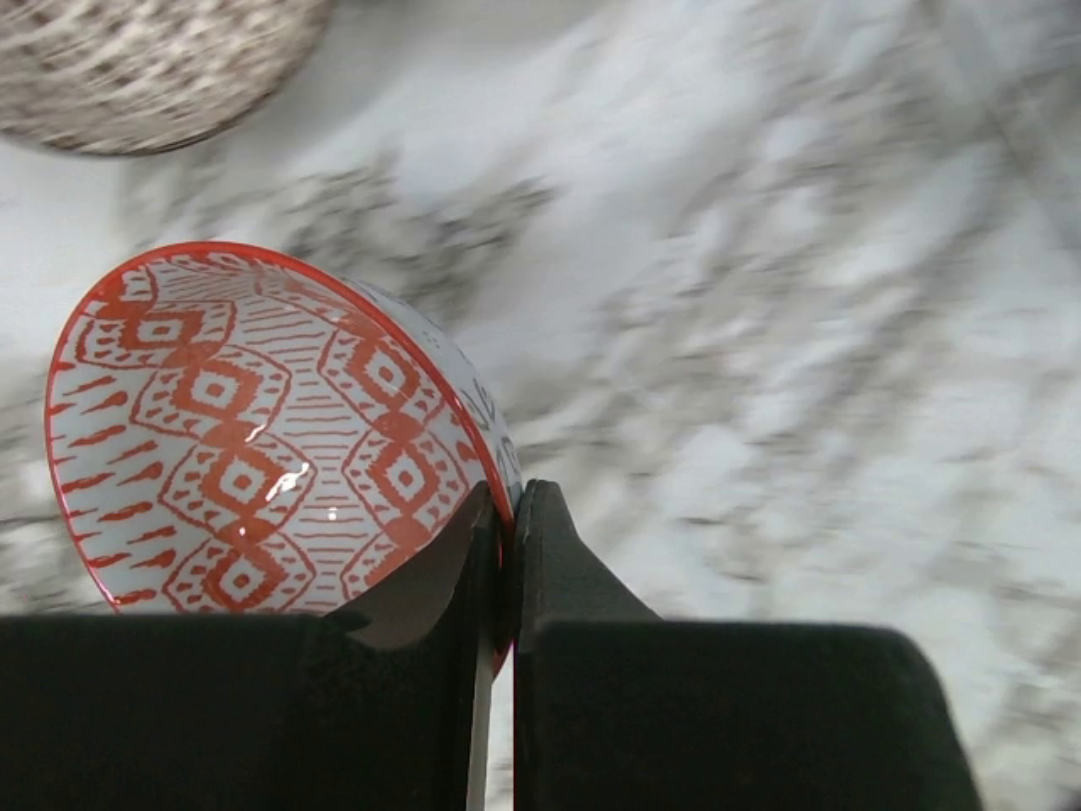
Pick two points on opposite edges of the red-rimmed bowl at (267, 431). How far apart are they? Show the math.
Real size ~ 11.0 cm
Edge pixels: (46, 425), (505, 429)
Size in pixels = sqrt((505 - 46)**2 + (429 - 425)**2) = 459 px
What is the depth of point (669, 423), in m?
0.250
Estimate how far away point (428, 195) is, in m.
0.221
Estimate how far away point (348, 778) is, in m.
0.039
